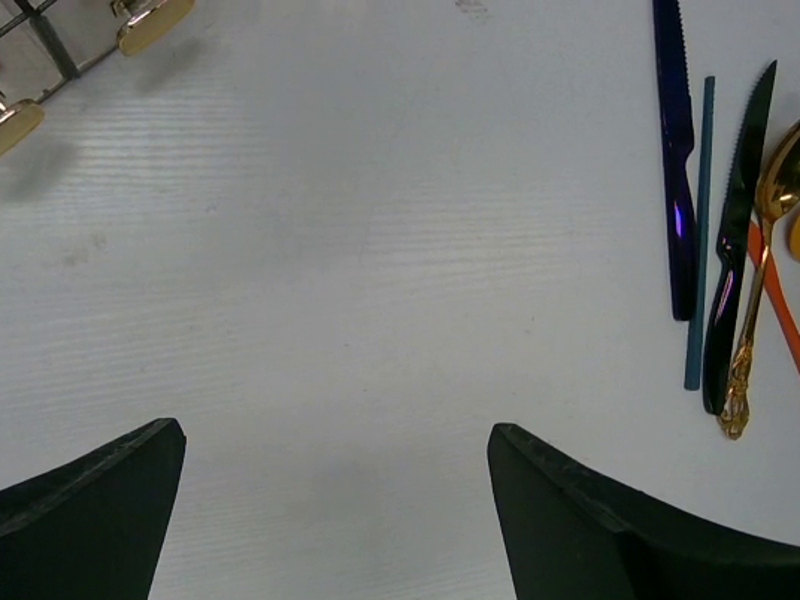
With respect to the fingers, the dark blue knife @ (673,150) is located on the right.
The forward offset of the black knife @ (736,239) from the gripper's fingertips along the gripper's axis is 204 millimetres.
The gap between the jaw tips and the gold spoon @ (775,209) is about 345 millimetres.
The lateral shift required before the jaws line up with the black knife @ (736,239) is 236 millimetres right.
